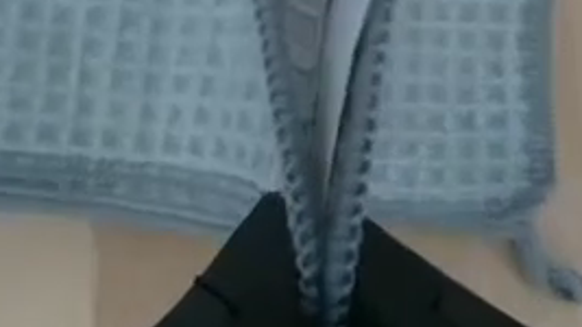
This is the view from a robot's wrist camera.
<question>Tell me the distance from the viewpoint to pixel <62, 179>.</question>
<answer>156 mm.</answer>
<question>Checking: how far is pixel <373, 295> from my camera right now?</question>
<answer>75 mm.</answer>
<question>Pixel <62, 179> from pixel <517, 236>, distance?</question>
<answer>114 mm.</answer>
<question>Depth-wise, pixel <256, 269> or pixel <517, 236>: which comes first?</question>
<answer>Pixel <256, 269>.</answer>
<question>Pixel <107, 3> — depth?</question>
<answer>154 mm.</answer>
